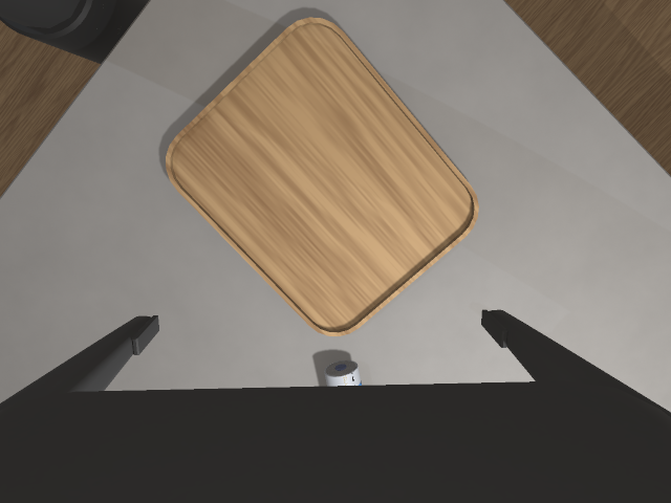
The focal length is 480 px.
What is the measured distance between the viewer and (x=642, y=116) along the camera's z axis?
123.0 centimetres

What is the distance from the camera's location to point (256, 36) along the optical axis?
0.414 meters

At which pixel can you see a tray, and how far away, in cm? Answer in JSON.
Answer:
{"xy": [322, 178], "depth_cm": 43.8}

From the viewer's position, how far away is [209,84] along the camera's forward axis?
1.380ft

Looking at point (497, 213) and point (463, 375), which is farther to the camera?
point (463, 375)

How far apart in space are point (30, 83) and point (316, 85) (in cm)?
107.0

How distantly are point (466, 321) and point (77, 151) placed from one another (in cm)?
39.4

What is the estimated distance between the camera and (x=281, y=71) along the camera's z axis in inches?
16.44

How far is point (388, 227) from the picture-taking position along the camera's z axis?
450mm

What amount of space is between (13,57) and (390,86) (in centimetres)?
114.1

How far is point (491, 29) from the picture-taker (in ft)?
1.373

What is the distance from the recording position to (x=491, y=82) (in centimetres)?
42.8

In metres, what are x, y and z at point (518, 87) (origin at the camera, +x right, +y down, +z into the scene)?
(0.163, -0.146, 0.429)

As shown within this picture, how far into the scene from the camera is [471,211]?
17.67 inches

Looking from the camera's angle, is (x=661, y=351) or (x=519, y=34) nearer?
(x=519, y=34)

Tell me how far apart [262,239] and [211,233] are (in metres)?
0.048

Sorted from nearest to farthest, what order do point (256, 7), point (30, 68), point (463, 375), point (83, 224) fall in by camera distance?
point (256, 7)
point (83, 224)
point (463, 375)
point (30, 68)

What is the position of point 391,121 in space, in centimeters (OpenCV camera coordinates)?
(5.0, -11.6, 42.9)
